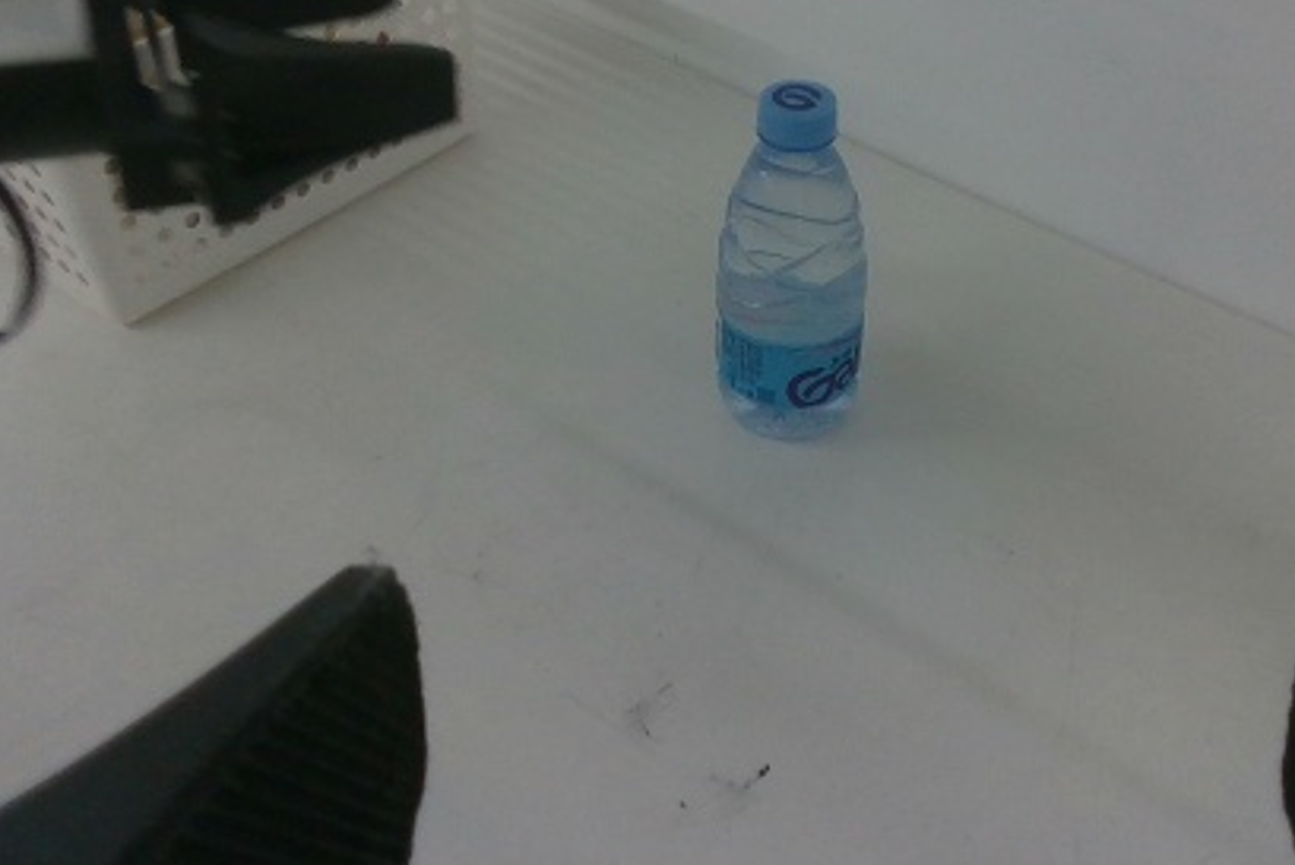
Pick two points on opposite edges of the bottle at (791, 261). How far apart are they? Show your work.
Physical size ≈ 6.1 cm
Opposite edges: (720, 261), (865, 261)
Apparent size = 865 - 720 = 145 px
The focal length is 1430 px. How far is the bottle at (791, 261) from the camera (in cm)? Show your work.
Depth = focal length * physical size / apparent size = 1430 * 6.1 / 145 = 60.2 cm
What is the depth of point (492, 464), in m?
0.62
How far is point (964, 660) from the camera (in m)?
0.56
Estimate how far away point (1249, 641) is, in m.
0.58
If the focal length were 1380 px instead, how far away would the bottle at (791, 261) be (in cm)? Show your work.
Depth = focal length * physical size / apparent size = 1380 * 6.1 / 145 = 58.1 cm
